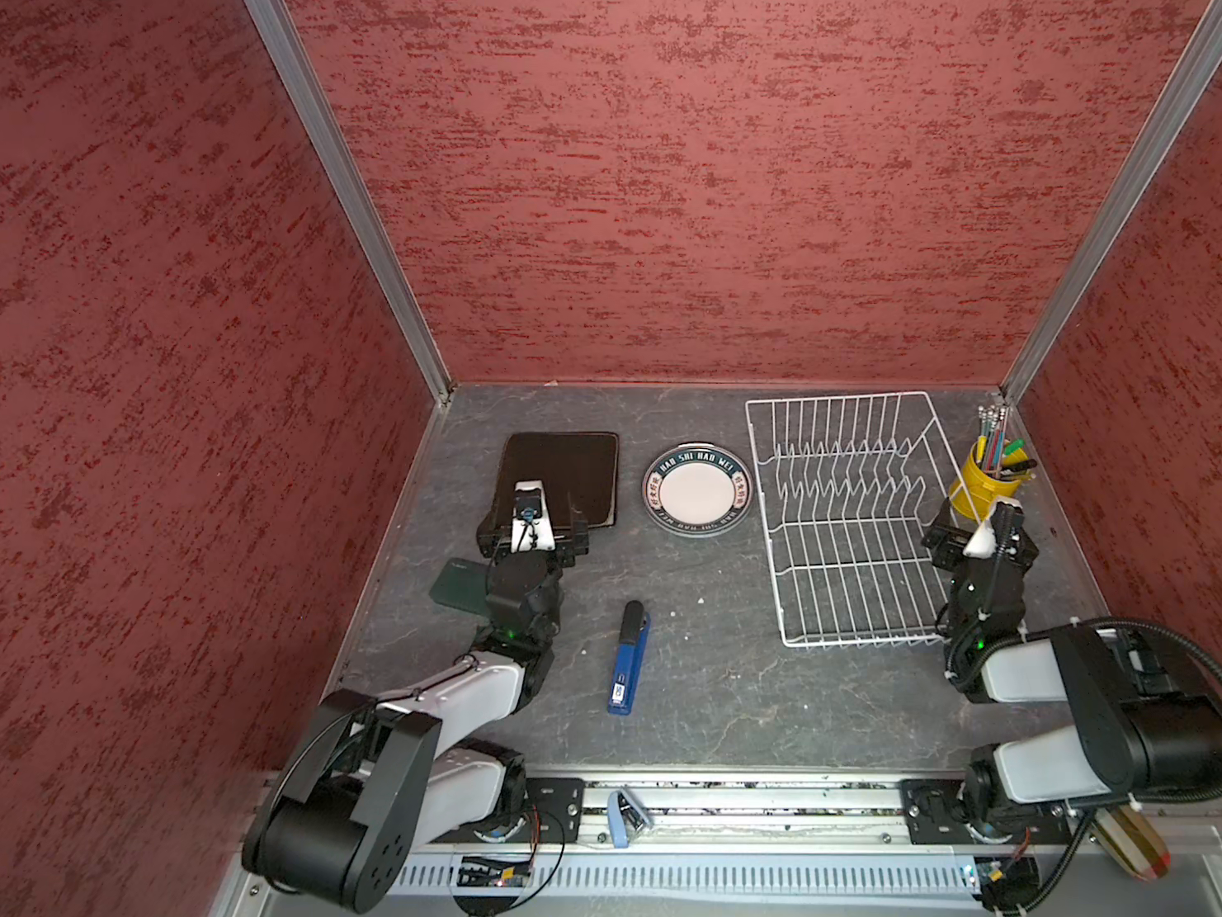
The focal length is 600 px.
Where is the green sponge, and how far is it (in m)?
(484, 588), 0.635 m
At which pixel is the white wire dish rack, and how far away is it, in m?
(854, 516), 1.020 m
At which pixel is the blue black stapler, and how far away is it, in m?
(635, 622), 0.871 m
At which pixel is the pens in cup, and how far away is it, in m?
(1000, 456), 1.005 m
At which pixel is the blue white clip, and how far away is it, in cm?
(624, 817), 72.7 cm
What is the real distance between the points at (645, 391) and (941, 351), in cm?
61.2
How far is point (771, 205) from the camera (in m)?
0.967
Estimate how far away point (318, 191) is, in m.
0.890
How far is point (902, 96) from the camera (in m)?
0.843
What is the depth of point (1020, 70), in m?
0.822
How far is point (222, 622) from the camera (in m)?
0.700
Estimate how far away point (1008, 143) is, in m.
0.899
